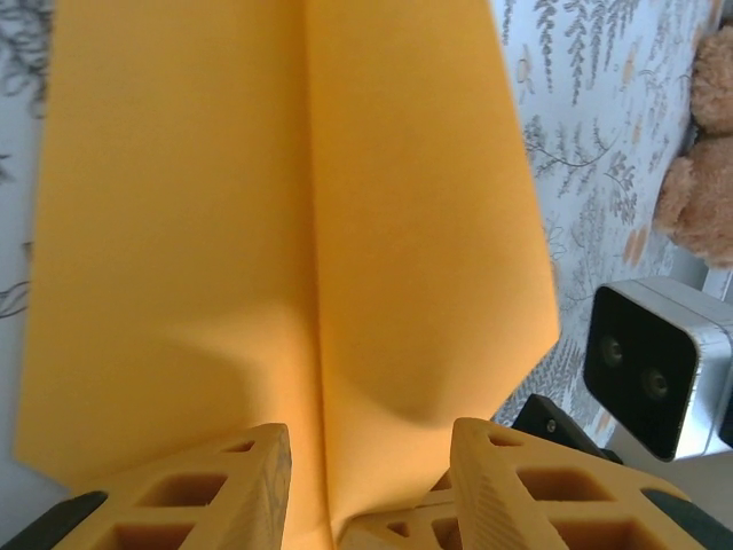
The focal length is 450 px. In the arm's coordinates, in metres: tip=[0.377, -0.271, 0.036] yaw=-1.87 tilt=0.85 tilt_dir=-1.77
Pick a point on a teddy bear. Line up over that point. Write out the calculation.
Teddy bear: pixel (704, 172)
Going straight down, the gripper lands at: (294, 397)
Gap right in the picture ≈ 0.425 m
Gap up in the picture ≈ 0.004 m
Picture right, in the arm's axes = (cos(yaw), sin(yaw)) = (cos(-1.87), sin(-1.87)) = (-0.295, -0.956)
Picture up, in the arm's axes = (-sin(yaw), cos(yaw)) = (0.956, -0.295)
Move = gap right × picture right + gap up × picture up = 0.425 × (-0.295, -0.956) + 0.004 × (0.956, -0.295) = (-0.122, -0.407) m
Target = tip + move = (0.377, -0.271) + (-0.122, -0.407) = (0.255, -0.678) m
Length of the move = √((-0.122)² + (-0.407)²) = 0.425 m
Lined up before the move (within 0.02 m)? 0.425 ≥ 0.02, so no
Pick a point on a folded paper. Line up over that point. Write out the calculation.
Folded paper: pixel (288, 229)
Going straight down, the gripper lands at: (294, 397)
Gap right in the picture ≈ 0.002 m
Gap up in the picture ≈ 0.041 m
Picture right, in the arm's axes = (cos(yaw), sin(yaw)) = (cos(-1.87), sin(-1.87)) = (-0.295, -0.956)
Picture up, in the arm's axes = (-sin(yaw), cos(yaw)) = (0.956, -0.295)
Move = gap right × picture right + gap up × picture up = 0.002 × (-0.295, -0.956) + 0.041 × (0.956, -0.295) = (0.039, -0.014) m
Target = tip + move = (0.377, -0.271) + (0.039, -0.014) = (0.416, -0.285) m
Length of the move = √(0.039² + (-0.014)²) = 0.041 m
Lined up before the move (within 0.02 m)? 0.041 ≥ 0.02, so no
